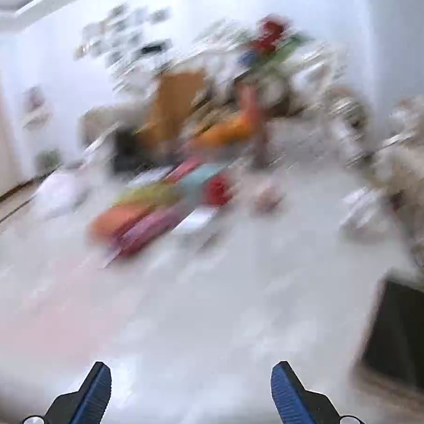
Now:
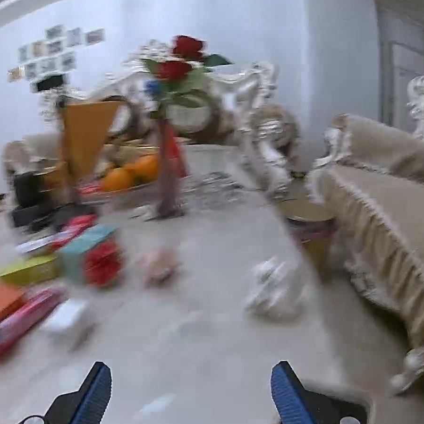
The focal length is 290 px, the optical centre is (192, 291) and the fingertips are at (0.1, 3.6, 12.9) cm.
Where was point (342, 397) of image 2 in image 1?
[418, 288]
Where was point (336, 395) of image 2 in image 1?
[417, 284]
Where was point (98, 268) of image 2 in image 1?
[216, 193]
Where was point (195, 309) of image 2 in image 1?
[297, 230]
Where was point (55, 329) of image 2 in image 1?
[189, 228]
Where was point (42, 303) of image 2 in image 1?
[166, 216]
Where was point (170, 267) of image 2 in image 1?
[278, 196]
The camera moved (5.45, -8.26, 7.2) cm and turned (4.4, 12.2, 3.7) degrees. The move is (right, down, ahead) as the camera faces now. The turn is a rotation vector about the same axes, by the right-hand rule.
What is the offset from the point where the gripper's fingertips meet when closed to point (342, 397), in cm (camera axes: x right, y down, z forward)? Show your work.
Same point in image 1: (418, 288)
Lens distortion: too large to triangulate
Depth ≈ 19.6 cm
Right of the camera ≈ 11.8 cm
Down from the camera ≈ 8.4 cm
Offset = (right, down, depth) - fingertips = (11.8, 8.4, 19.6) - (0.1, 3.6, 12.9) = (11.7, 4.8, 6.7) cm
Between the fingers? no
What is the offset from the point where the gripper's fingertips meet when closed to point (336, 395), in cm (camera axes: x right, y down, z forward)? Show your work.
Same point in image 1: (417, 284)
Lens distortion: too large to triangulate
Depth ≈ 19.9 cm
Right of the camera ≈ 11.4 cm
Down from the camera ≈ 8.3 cm
Offset = (right, down, depth) - fingertips = (11.4, 8.3, 19.9) - (0.1, 3.6, 12.9) = (11.3, 4.7, 7.0) cm
Between the fingers? no
